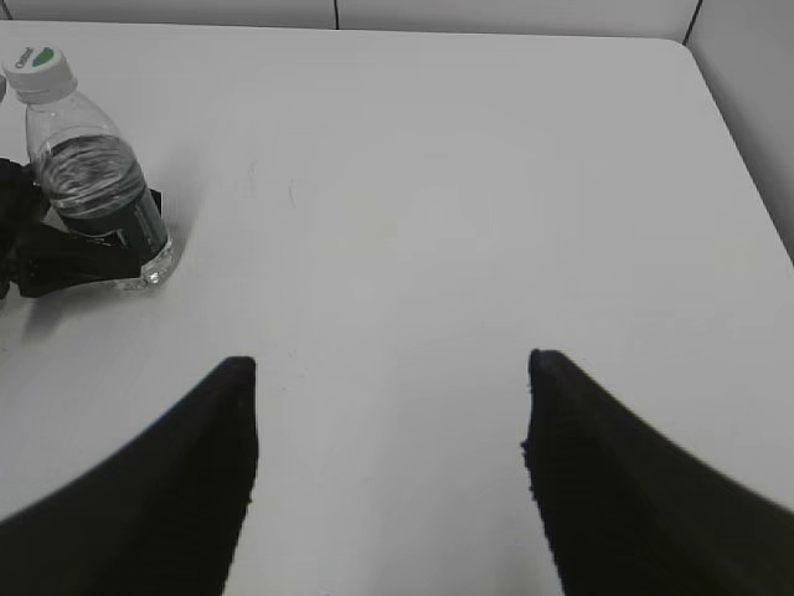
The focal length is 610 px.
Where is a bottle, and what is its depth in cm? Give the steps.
Location: (89, 174)
Edges: (30, 46), (143, 288)
Apparent span = sqrt((143 - 30)**2 + (288 - 46)**2) = 267 px
Physical span ~ 16.8 cm
Depth = focal length * physical span / apparent span = 610 * 16.8 / 267 = 38.4 cm
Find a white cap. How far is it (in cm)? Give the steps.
Location: (40, 75)
Edges: (25, 47), (52, 101)
Apparent span = sqrt((52 - 25)**2 + (101 - 47)**2) = 60 px
Physical span ~ 3.3 cm
Depth = focal length * physical span / apparent span = 610 * 3.3 / 60 = 33.5 cm
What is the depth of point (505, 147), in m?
0.557
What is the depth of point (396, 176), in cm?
52.9
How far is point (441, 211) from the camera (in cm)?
50.2
